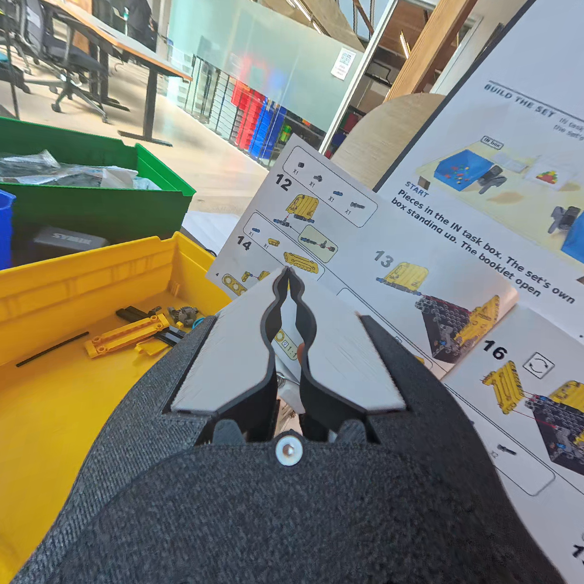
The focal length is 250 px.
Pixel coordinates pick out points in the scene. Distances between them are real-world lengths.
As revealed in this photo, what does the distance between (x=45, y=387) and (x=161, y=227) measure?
1.114 ft

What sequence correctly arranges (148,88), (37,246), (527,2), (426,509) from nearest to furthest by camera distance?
(426,509)
(527,2)
(37,246)
(148,88)

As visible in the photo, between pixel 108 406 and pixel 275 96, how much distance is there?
4.73 m

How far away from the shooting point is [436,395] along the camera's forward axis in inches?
2.63

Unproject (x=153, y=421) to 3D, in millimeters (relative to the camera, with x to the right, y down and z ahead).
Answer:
(-34, 32, 60)

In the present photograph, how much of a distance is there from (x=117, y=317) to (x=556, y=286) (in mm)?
432

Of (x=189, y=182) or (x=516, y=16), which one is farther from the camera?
(x=189, y=182)

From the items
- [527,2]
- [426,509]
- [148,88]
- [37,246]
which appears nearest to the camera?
[426,509]

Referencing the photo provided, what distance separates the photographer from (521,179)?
14.9 centimetres

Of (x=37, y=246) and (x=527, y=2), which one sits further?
(x=37, y=246)

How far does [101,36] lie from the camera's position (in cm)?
221.6

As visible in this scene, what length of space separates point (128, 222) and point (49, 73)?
14.542 ft

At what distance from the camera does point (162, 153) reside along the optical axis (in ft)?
9.05

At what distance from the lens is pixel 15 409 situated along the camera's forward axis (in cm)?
22.3

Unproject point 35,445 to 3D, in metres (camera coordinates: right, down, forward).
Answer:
(-0.221, 0.132, 0.211)

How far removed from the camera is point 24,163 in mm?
399

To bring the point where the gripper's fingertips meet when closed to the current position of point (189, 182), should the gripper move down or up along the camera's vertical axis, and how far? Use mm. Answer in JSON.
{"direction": "up", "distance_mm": 1091}

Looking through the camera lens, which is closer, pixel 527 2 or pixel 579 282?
pixel 579 282

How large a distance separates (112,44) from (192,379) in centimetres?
342.4

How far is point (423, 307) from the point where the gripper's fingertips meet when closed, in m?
0.08

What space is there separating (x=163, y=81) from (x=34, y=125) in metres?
6.42

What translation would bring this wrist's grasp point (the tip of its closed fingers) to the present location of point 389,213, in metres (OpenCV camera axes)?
(0.062, -0.035, 0.003)

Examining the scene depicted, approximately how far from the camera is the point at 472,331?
139 millimetres

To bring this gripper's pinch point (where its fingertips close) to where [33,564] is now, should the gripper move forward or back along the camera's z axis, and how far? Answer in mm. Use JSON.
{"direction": "back", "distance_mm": 112}

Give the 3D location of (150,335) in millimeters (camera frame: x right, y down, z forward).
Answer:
(-184, 56, 319)

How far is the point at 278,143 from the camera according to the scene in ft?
15.73

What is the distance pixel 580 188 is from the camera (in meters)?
0.14
